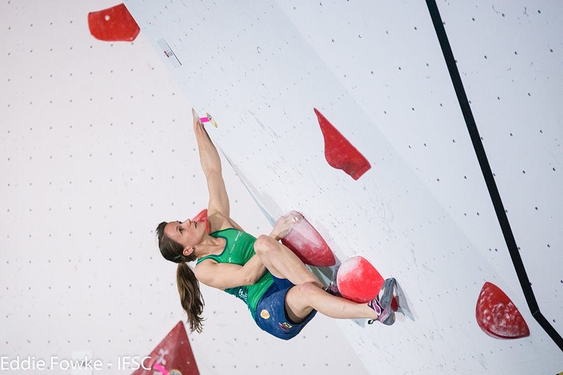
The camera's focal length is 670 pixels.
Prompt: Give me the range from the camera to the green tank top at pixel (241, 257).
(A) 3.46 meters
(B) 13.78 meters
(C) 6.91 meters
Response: A

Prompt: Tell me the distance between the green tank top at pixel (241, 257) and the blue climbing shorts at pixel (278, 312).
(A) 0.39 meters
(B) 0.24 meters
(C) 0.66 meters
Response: A

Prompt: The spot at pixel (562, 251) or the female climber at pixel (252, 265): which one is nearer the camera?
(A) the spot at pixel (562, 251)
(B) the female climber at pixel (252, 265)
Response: A

